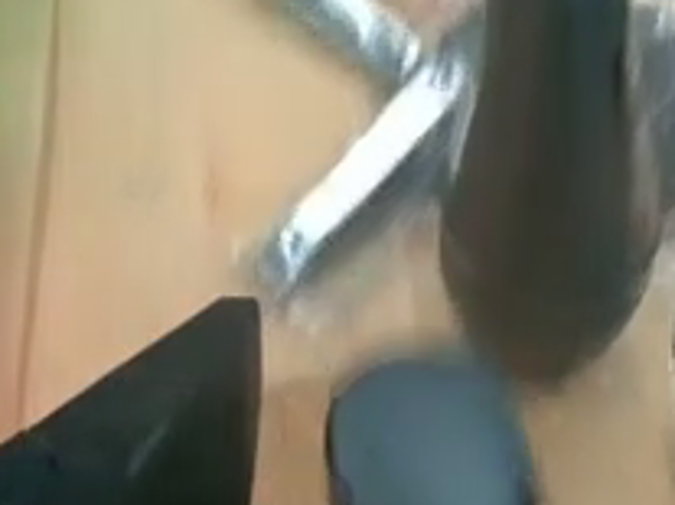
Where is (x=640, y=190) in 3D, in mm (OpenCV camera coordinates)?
(56, -12, 194)

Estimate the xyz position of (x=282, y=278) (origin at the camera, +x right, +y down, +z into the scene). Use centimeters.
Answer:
(-1.3, 0.6, 25.2)

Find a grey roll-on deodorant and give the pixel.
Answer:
[432,503]

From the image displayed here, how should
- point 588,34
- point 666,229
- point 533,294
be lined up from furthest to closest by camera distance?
point 666,229 > point 533,294 > point 588,34

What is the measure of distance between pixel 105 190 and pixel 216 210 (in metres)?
0.030

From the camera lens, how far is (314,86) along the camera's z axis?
29.6 cm

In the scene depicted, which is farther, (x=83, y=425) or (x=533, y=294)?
(x=533, y=294)

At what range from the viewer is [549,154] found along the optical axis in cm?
17.5

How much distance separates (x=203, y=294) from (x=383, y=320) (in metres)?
0.043

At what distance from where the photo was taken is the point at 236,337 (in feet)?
0.311

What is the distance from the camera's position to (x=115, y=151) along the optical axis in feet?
0.932

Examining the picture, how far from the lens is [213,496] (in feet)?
0.278

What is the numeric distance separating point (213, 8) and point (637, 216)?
17.2cm

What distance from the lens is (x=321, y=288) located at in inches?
9.88

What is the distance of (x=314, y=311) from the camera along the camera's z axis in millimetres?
247

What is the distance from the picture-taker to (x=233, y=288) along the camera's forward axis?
0.828ft

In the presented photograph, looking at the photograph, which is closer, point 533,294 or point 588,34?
point 588,34

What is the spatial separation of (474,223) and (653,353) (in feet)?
0.214
